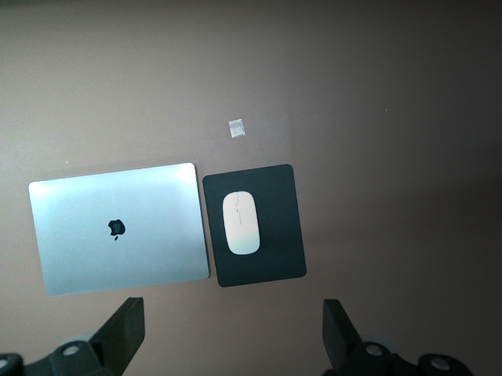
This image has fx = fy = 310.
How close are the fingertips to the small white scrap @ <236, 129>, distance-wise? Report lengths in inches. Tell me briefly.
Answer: Straight-line range from the fingertips to the small white scrap @ <236, 129>: 16.1 in.
